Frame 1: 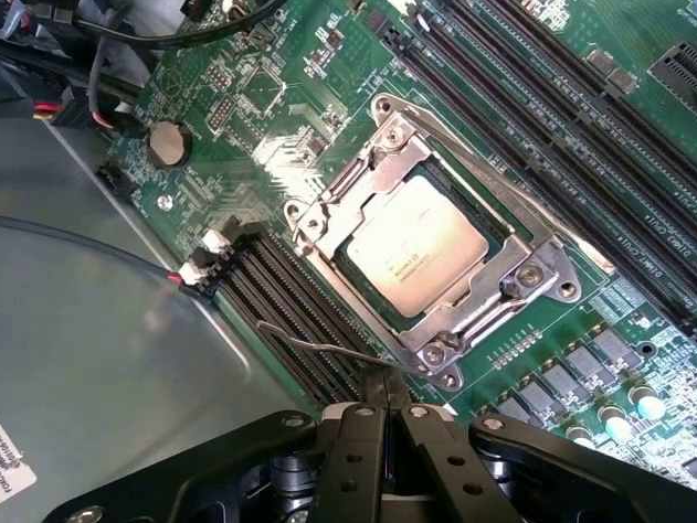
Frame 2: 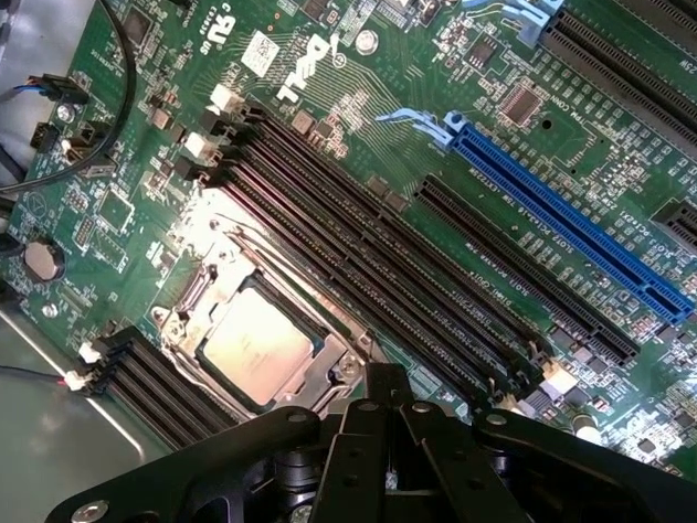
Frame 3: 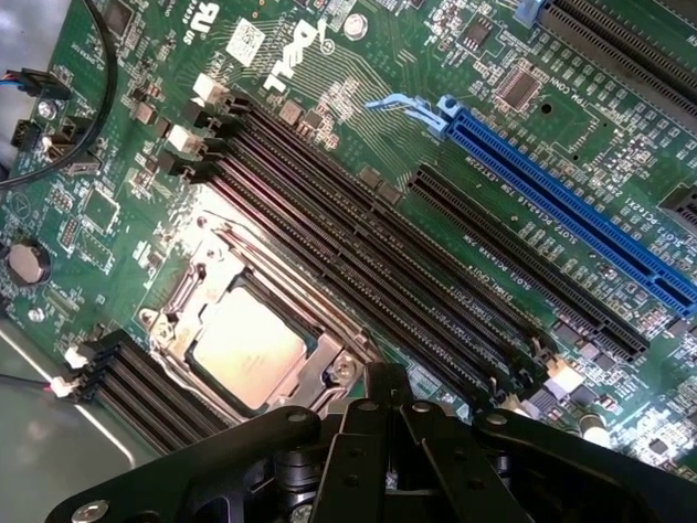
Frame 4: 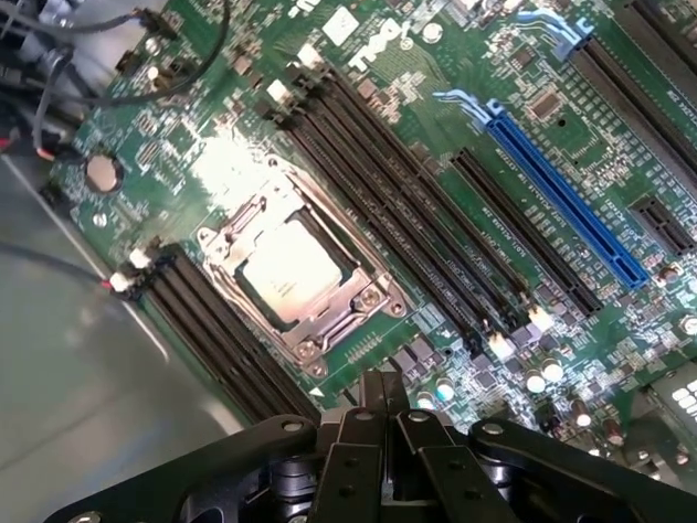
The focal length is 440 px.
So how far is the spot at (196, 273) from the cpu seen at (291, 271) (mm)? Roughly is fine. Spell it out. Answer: Fifty-nine millimetres
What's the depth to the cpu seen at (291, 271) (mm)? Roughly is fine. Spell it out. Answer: Two hundred seventeen millimetres
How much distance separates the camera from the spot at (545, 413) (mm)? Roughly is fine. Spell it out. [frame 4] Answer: Two hundred one millimetres
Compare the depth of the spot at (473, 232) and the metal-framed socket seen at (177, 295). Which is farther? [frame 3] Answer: The metal-framed socket seen at (177, 295)
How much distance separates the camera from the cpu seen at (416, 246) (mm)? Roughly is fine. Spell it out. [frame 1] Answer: One hundred sixty-one millimetres
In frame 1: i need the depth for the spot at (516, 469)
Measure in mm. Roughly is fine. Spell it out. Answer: Ninety-four millimetres
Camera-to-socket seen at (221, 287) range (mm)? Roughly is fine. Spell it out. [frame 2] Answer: One hundred eighty-three millimetres
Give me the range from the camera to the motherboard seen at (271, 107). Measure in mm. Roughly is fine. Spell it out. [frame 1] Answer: One hundred eighty-three millimetres
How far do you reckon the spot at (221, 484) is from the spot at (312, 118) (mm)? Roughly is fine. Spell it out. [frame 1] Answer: One hundred thirty-eight millimetres
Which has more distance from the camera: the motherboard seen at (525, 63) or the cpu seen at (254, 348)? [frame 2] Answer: The cpu
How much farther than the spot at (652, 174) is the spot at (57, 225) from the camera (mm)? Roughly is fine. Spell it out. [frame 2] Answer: Seventy-seven millimetres
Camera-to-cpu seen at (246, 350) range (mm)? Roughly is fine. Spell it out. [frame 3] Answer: One hundred seventy-five millimetres
